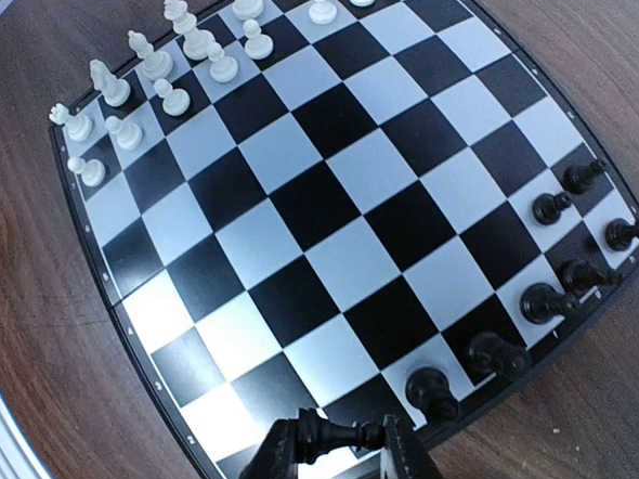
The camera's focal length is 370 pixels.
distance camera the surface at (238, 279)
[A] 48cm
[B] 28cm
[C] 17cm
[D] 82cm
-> C
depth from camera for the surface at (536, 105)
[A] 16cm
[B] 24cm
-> A
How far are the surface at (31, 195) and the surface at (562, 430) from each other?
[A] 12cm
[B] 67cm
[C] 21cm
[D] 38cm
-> D
